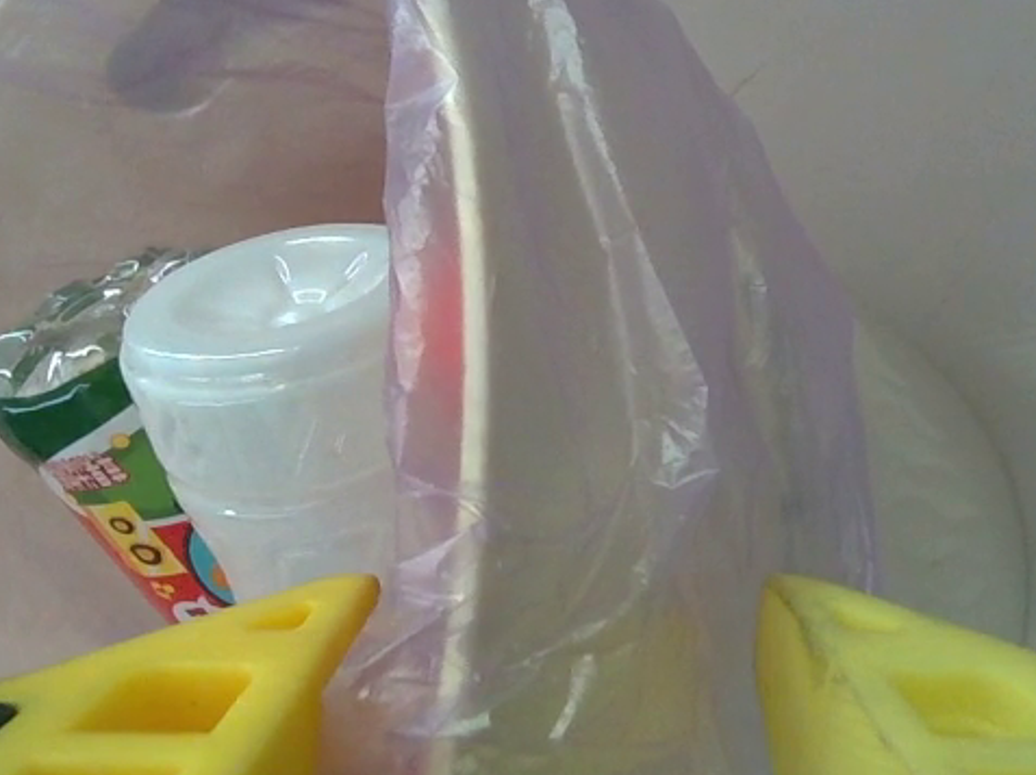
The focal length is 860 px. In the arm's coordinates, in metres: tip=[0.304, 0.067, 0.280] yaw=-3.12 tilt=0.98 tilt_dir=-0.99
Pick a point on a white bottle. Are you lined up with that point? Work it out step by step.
White bottle: pixel (253, 354)
Spot straight below the gripper: (572, 617)
Error right in the image ≈ -0.066 m
Error up in the image ≈ 0.039 m
Image right, in the arm's axes = (cos(yaw), sin(yaw)) = (cos(-3.12), sin(-3.12)) = (-1.000, -0.022)
Image up, in the arm's axes = (-sin(yaw), cos(yaw)) = (0.022, -1.000)
Move = error right · image right + error up · image up = -0.066 · (-1.000, -0.022) + 0.039 · (0.022, -1.000) = (0.067, -0.038) m
New position = tip + move = (0.304, 0.067) + (0.067, -0.038) = (0.371, 0.029) m
Length of the move = √(0.067² + (-0.038)²) = 0.077 m
Lined up (within 0.02 m)? 0.077 ≥ 0.02, so no
